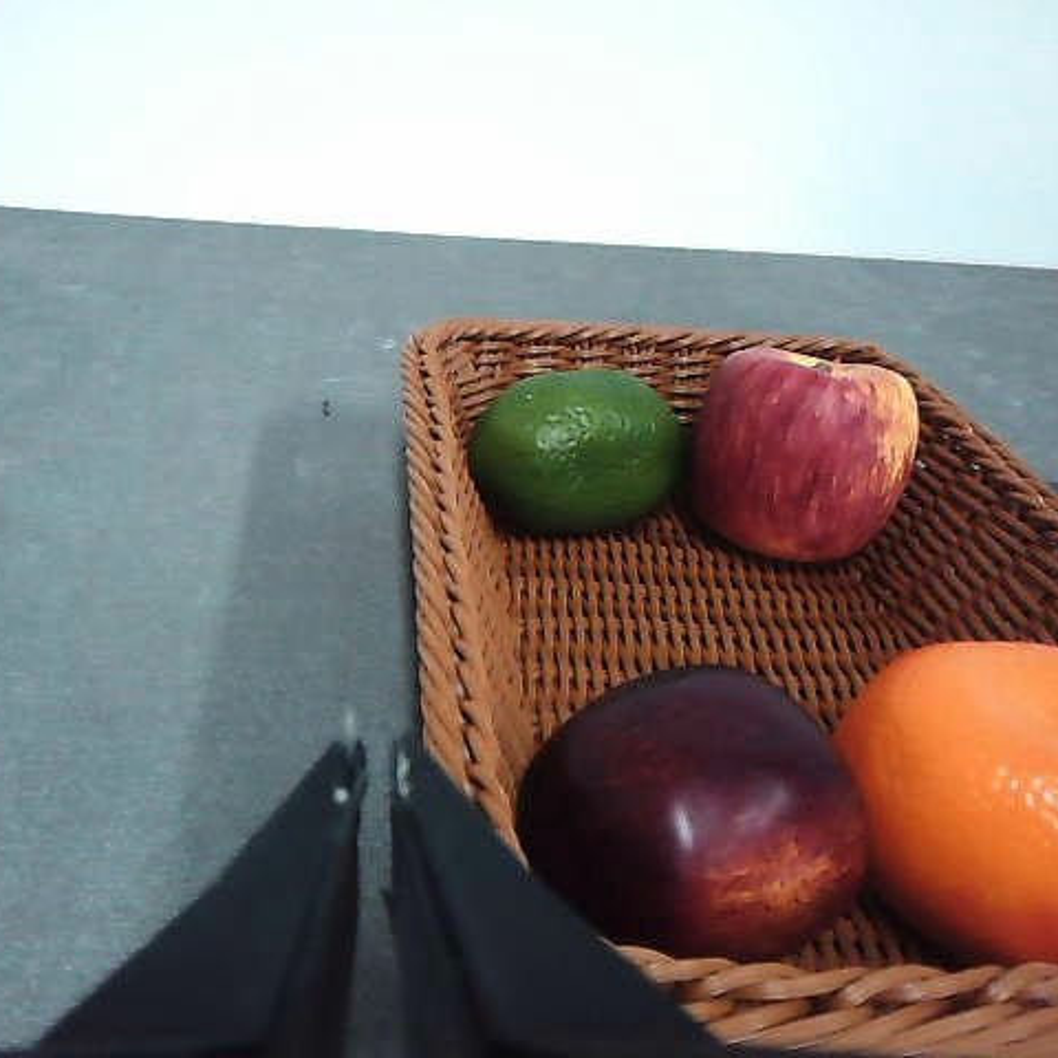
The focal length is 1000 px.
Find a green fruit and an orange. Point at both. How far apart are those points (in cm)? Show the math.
Green fruit: at (574, 450), depth ~ 33.6 cm
Orange: at (953, 737), depth ~ 21.2 cm
Offset in the image plane ~ 9.0 cm
Depth offset = 33.6 - 21.2 = 12.4 cm
Distance = sqrt(offset in the image plane**2 + depth offset**2) = sqrt(9.0**2 + 12.4**2) = 15.3 cm
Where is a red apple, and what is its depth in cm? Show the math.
Location: (805, 439)
Edge pixels: (784, 556), (818, 361)
Apparent size = sqrt((818 - 784)**2 + (556 - 361)**2) = 198 px
Real size ~ 6.6 cm
Depth = focal length * real size / apparent size = 1000 * 6.6 / 198 = 33.3 cm
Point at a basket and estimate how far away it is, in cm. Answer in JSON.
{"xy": [530, 627], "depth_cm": 32.0}
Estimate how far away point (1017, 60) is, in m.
0.660
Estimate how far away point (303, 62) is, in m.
0.658
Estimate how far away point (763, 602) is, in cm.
34.1
